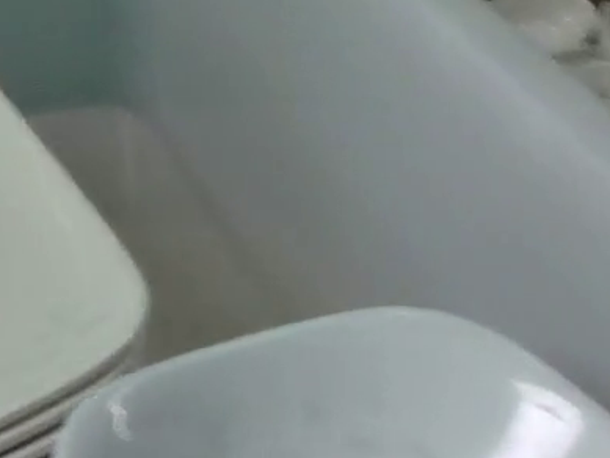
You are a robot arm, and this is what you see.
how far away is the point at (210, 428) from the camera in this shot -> Looking through the camera, the point at (210, 428) is about 305 millimetres away.
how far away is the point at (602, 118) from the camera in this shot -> Looking through the camera, the point at (602, 118) is about 369 millimetres away.
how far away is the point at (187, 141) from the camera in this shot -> Looking through the camera, the point at (187, 141) is about 604 millimetres away.
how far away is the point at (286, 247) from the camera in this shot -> Looking through the camera, the point at (286, 247) is about 529 millimetres away.
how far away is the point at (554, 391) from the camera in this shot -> Looking through the camera, the point at (554, 391) is about 321 millimetres away.
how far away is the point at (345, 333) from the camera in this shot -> Looking through the camera, the point at (345, 333) is about 331 millimetres away.
